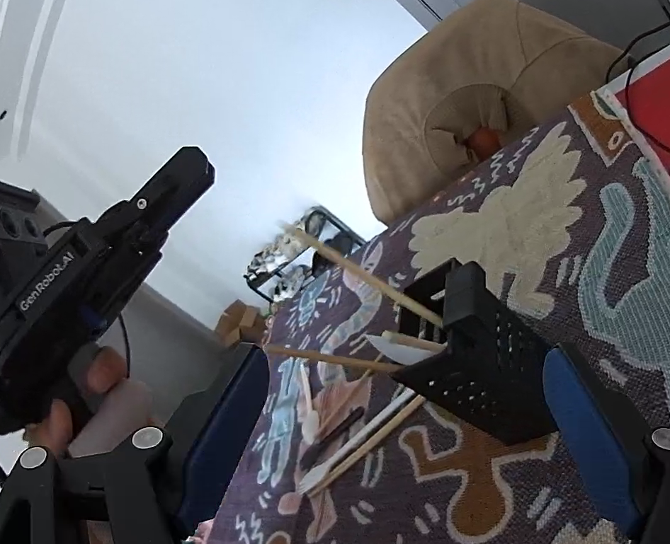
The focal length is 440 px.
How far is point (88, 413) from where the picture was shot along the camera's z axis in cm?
19.0

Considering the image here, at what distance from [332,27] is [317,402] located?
61.06 inches

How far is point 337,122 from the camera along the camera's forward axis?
6.229ft

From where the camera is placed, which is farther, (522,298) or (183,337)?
(183,337)

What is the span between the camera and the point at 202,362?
2.99 metres

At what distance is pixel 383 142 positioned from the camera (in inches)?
31.72

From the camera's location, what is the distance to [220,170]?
7.379 feet

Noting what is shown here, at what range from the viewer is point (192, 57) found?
1804mm

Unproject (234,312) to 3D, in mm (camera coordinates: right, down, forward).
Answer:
(-718, 291, 3059)

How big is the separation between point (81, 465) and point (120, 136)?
259.0 cm

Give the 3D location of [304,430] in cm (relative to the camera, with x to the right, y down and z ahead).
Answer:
(-4.3, 19.6, 51.8)

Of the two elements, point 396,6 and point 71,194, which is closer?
point 396,6

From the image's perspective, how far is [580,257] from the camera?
32.6 centimetres

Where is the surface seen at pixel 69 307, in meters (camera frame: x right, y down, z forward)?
(-0.125, 0.019, 0.177)

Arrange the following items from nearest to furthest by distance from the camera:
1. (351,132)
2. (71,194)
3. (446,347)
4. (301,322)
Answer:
(446,347)
(301,322)
(351,132)
(71,194)

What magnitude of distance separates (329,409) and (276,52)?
1656mm

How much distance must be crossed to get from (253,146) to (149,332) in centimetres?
154.7

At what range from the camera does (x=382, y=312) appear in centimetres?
55.1

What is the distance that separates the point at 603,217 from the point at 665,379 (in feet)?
0.56

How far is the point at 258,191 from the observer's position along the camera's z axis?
90.05 inches

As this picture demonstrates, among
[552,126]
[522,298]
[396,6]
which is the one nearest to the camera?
[522,298]

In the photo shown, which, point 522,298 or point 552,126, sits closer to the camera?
point 522,298

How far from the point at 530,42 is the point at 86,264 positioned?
24.34 inches
